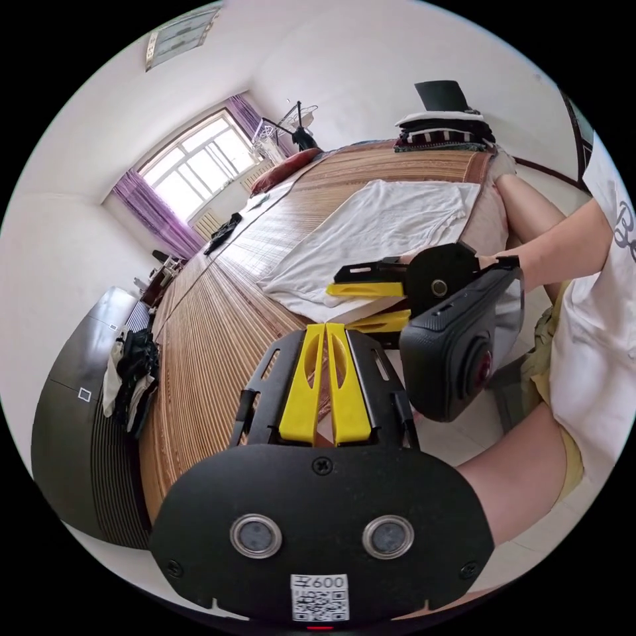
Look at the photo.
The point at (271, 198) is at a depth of 1321 mm.
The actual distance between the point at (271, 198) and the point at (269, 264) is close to 1061 mm.
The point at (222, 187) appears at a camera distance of 3298 mm.
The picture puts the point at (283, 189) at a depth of 1252 mm.
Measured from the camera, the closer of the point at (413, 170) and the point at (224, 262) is the point at (413, 170).
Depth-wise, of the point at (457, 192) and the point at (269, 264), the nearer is the point at (457, 192).
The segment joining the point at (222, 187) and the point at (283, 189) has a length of 3511 mm.
